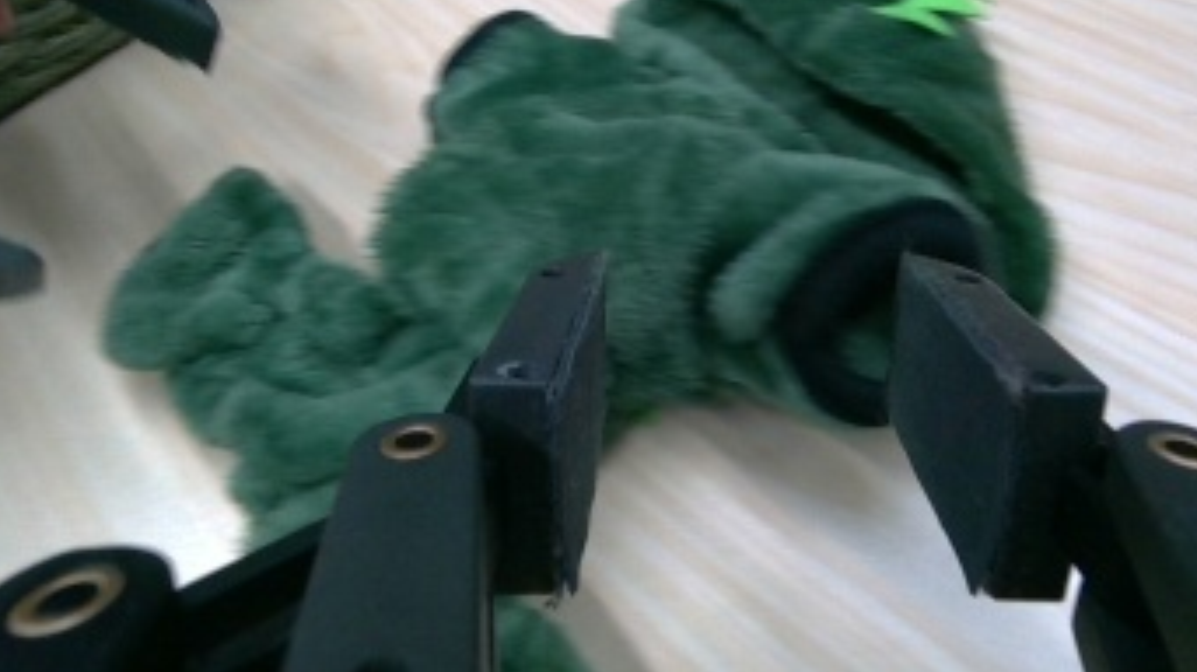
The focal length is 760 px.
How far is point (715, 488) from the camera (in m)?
0.18
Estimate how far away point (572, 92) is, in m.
0.20
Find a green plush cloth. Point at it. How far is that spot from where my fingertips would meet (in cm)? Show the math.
Where the fingertips would meet: pixel (734, 299), depth ~ 11.2 cm
Green plush cloth: pixel (635, 127), depth ~ 17.1 cm
Forward = object depth - fingertip depth = 17.1 - 11.2 = 5.9 cm
Right of the fingertips ~ -1.8 cm
Down from the fingertips ~ -3.5 cm
Distance = sqrt(forward**2 + right**2 + down**2) = sqrt(5.9**2 + (-1.8)**2 + (-3.5)**2) = 7.1 cm
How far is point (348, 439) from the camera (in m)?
0.17
